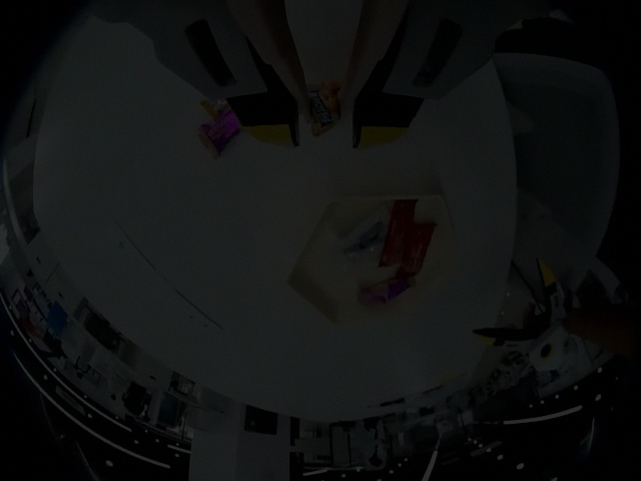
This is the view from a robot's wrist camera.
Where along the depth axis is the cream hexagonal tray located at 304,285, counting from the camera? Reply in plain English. 26.7 cm from the camera.
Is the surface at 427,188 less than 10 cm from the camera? no
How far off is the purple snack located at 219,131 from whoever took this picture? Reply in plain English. Its depth is about 16.5 cm.
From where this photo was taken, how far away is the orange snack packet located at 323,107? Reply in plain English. It's 11.0 cm away.
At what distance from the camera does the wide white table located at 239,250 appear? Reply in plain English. Its depth is about 26.1 cm.
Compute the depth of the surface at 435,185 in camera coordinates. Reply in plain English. Its depth is about 21.7 cm.
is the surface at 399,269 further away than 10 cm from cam yes
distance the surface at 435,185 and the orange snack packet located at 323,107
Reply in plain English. Best guess: 16.8 cm.
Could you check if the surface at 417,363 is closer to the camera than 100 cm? yes
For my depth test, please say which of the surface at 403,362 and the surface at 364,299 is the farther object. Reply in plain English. The more distant is the surface at 403,362.
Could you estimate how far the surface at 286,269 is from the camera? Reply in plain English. 28.0 cm, roughly.
